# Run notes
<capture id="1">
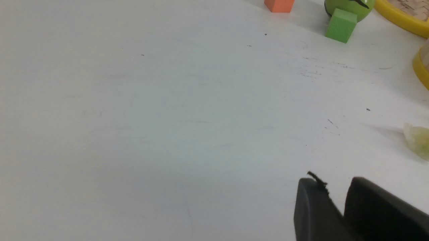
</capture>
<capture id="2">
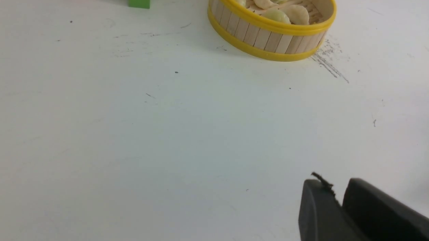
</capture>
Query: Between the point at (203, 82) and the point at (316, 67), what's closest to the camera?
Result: The point at (203, 82).
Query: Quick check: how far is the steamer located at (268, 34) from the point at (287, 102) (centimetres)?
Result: 11.5 cm.
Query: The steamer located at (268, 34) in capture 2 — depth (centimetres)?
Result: 49.0 cm.
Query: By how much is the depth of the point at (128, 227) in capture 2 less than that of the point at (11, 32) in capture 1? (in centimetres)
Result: 4.7 cm.
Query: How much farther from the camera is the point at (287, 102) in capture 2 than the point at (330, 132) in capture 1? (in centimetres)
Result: 14.8 cm.
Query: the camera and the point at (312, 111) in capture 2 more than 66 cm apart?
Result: Nope.
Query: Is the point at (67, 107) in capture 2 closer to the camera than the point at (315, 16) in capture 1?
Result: Yep.
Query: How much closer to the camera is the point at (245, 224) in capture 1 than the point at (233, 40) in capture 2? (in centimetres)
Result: 29.9 cm.
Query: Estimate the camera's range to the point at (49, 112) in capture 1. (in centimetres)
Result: 26.6 cm.
